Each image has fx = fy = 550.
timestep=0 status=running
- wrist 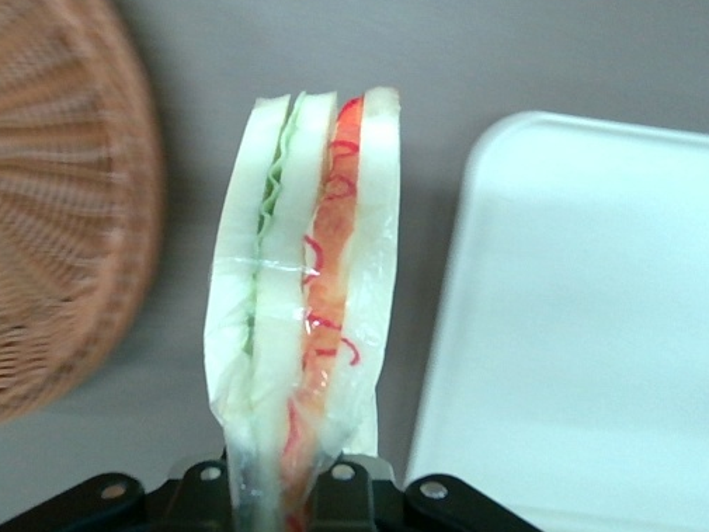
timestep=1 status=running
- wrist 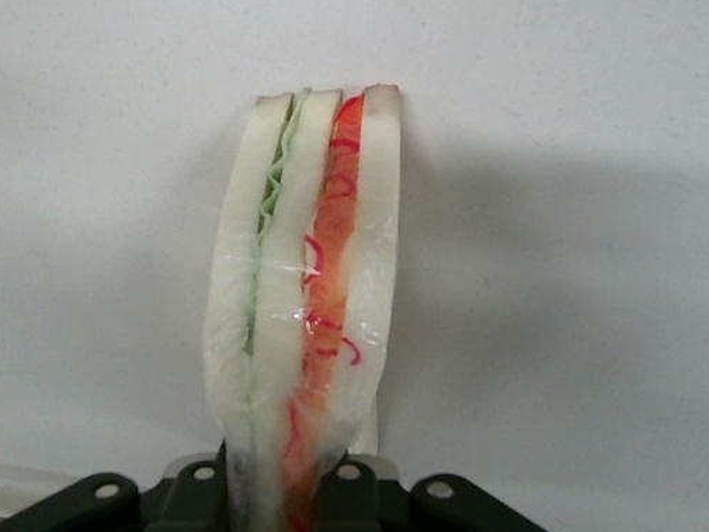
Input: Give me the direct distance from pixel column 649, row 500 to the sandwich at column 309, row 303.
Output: Around 18.8 cm.
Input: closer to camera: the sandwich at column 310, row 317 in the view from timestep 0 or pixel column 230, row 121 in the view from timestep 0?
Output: The sandwich at column 310, row 317 in the view from timestep 0.
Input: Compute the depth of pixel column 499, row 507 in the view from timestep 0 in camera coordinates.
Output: Around 10.6 cm.
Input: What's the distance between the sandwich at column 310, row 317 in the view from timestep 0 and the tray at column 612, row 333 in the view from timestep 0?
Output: Around 25.9 cm.
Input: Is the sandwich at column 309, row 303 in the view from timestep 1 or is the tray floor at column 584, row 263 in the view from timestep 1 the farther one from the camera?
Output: The tray floor.
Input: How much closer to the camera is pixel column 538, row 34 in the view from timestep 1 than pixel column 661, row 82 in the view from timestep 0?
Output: 11.7 cm.
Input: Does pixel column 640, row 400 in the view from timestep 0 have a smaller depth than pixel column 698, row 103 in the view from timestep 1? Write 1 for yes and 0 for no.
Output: 0
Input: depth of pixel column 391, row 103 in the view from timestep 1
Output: Around 16.8 cm.
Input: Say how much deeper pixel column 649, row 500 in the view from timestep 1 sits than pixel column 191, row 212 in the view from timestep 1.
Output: Around 3.2 cm.
